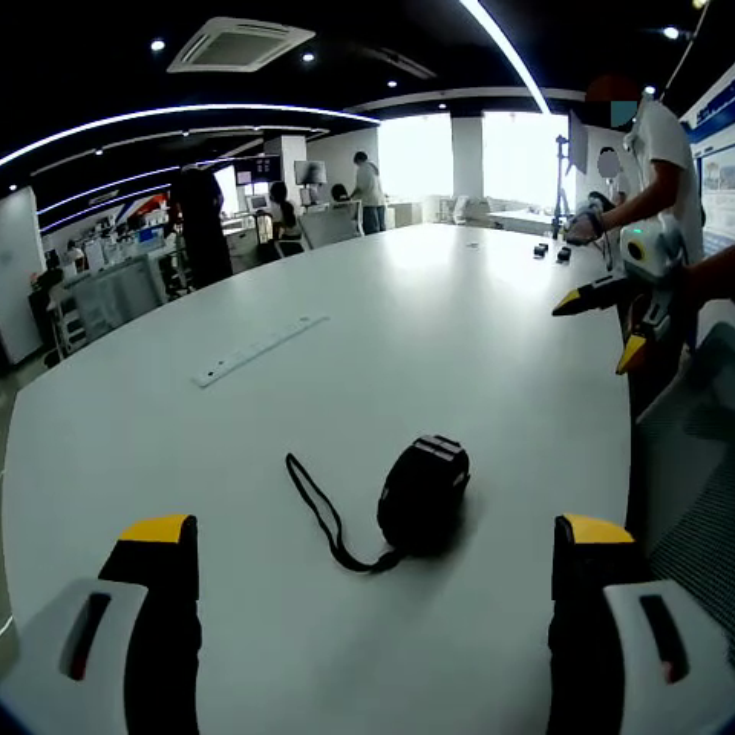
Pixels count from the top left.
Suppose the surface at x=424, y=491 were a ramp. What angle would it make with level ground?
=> roughly 44°
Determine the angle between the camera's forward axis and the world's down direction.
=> roughly 58°
